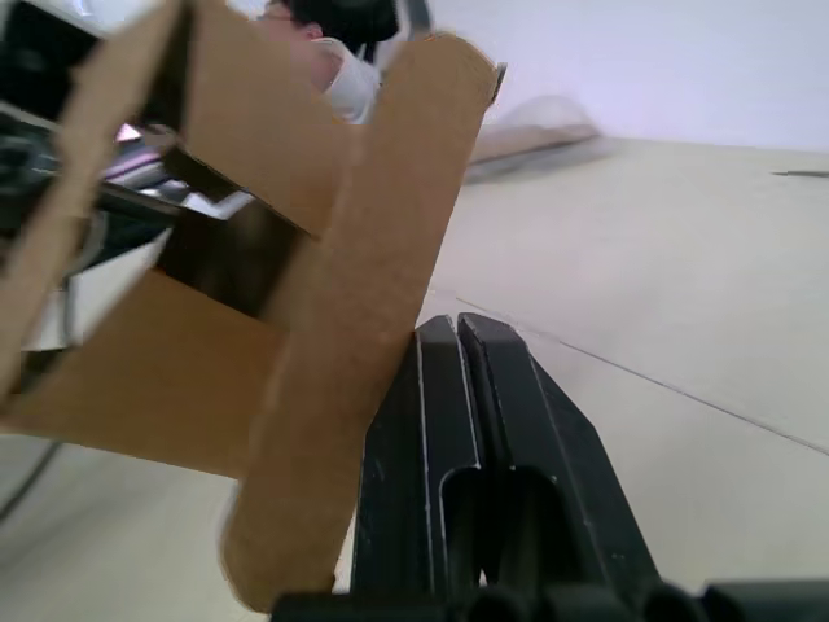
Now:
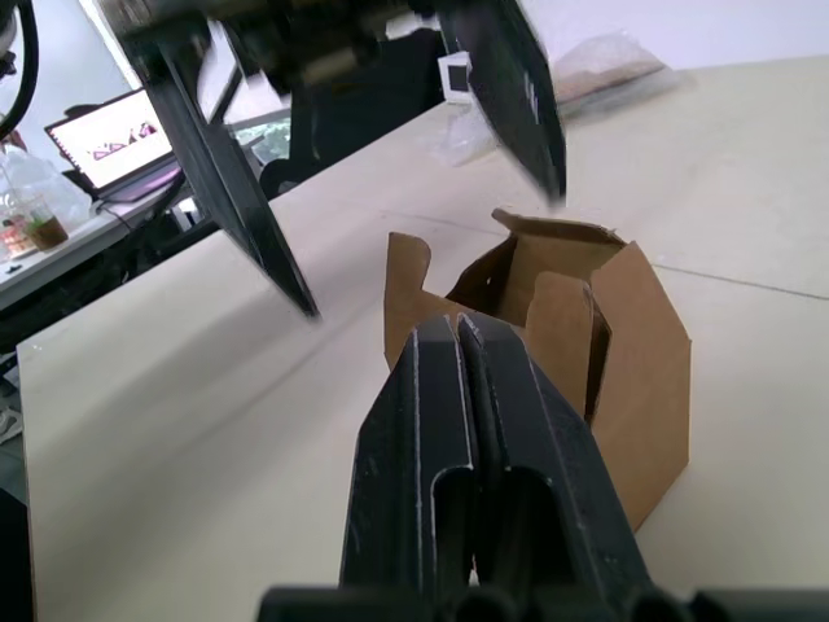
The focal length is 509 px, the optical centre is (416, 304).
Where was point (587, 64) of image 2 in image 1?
[538, 120]
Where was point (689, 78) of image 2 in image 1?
[622, 147]
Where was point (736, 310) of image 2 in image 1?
[593, 380]
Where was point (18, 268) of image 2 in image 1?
out of view
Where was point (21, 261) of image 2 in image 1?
out of view
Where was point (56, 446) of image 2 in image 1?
out of view
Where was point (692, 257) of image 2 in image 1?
[573, 324]
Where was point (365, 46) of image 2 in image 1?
moved
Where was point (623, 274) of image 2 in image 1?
hidden
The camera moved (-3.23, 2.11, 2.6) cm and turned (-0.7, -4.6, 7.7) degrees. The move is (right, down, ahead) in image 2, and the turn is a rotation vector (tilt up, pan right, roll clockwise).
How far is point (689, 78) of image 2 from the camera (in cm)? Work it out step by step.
In image 1: (622, 147)
Lens distortion: small
Corrected for the turn = (622, 147) rotated by (0.7, 4.6, -7.7) degrees = (647, 104)
Shift in x = 647 - 689 = -42 px
Pixels from centre = 647 - 416 = 231 px
Depth = (focal length * move right - pixels from centre * move ahead) / shift = (509 * (-3.23) - 231 * 2.6) / (-42) = (-1644.07 - 600.6) / (-42) = -2244.67 / (-42) = 53.4 cm
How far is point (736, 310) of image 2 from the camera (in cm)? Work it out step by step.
In image 1: (593, 380)
Lens distortion: small
Corrected for the turn = (593, 380) rotated by (0.7, 4.6, -7.7) degrees = (648, 348)
Shift in x = 648 - 736 = -88 px
Pixels from centre = 648 - 416 = 232 px
Depth = (focal length * move right - pixels from centre * move ahead) / shift = (509 * (-3.23) - 232 * 2.6) / (-88) = (-1644.07 - 603.2) / (-88) = -2247.27 / (-88) = 25.5 cm
